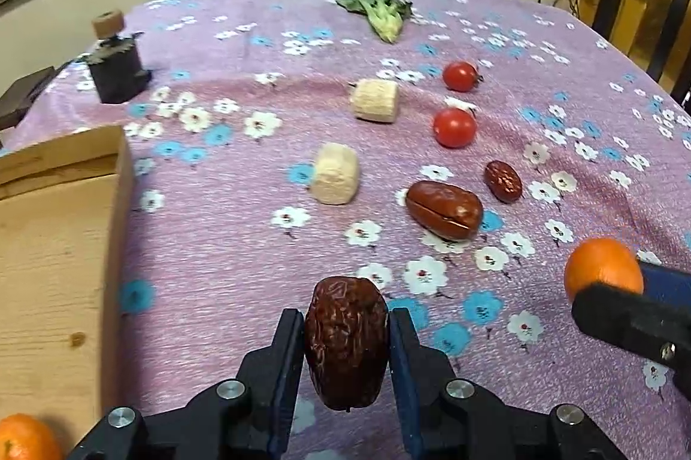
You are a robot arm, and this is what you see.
- Between the small date near column 503, row 180 and the dark wrinkled date near column 344, row 348, how far is it in cm?
- About 16.8 cm.
- Is the large date near column 444, row 209 small enough across to fit a 5.4 cm opening?
- Yep.
- How far from the camera would you say the green leafy vegetable is in cm?
- About 41.1 cm.
- Along the viewing direction, how far away is the cardboard tray in cm?
- About 17.5 cm.
- Estimate depth: the dark wrinkled date near column 344, row 348. Answer in cm.
- About 10.4 cm.
